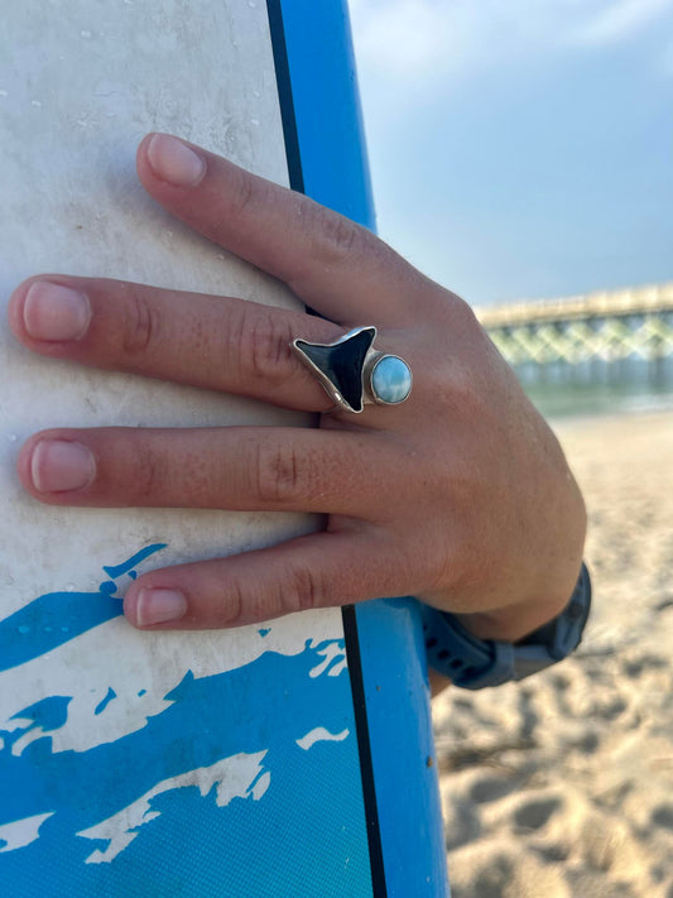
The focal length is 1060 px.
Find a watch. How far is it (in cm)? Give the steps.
Pixel: (501, 654)
Opposite edges: (428, 661), (583, 627)
Span in the image = sqrt((583 - 428)^2 + (661 - 627)^2) = 159 px
True span ≈ 5.3 cm
Distance = focal length * true span / span in the image = 1060 * 5.3 / 159 = 35.3 cm
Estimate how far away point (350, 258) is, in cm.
25.5
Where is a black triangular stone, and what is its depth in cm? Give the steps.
Pixel: (342, 364)
Opposite edges: (332, 346), (361, 409)
Span in the image = sqrt((361 - 332)^2 + (409 - 346)^2) = 69 px
True span ≈ 1.6 cm
Distance = focal length * true span / span in the image = 1060 * 1.6 / 69 = 24.6 cm
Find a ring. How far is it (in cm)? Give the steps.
Pixel: (356, 370)
Opposite edges: (291, 346), (410, 390)
Span in the image = sqrt((410 - 291)^2 + (390 - 346)^2) = 127 px
True span ≈ 2.9 cm
Distance = focal length * true span / span in the image = 1060 * 2.9 / 127 = 24.2 cm
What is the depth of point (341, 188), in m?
0.299
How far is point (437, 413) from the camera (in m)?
0.260
